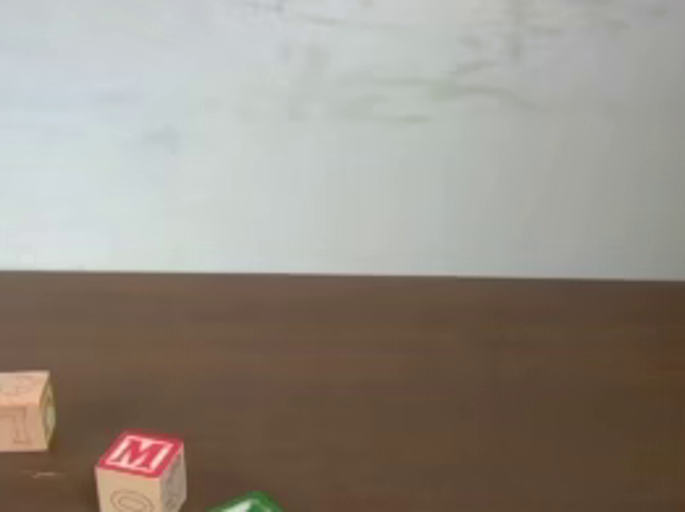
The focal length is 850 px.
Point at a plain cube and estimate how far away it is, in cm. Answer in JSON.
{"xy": [17, 397], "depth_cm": 41.6}
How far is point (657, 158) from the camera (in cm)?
57.5
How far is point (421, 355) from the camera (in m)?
0.516
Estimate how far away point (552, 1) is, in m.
0.530
